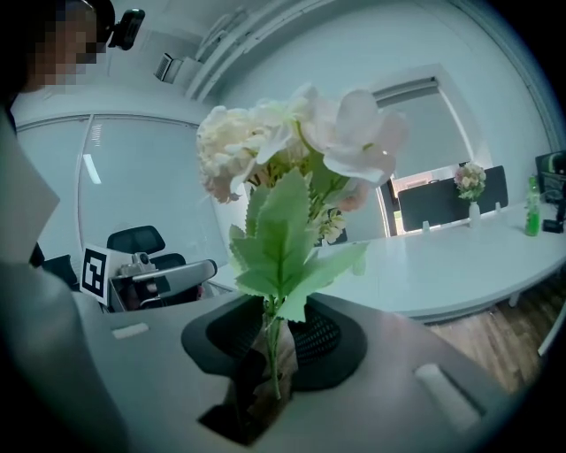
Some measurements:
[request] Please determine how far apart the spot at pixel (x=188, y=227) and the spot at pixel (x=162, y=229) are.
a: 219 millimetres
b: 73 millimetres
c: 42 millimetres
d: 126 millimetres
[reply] a
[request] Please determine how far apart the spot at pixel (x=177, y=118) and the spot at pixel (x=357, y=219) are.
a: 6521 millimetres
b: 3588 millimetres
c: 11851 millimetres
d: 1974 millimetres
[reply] d
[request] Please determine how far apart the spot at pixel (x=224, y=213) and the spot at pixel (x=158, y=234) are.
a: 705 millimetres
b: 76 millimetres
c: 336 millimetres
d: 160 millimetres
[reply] a
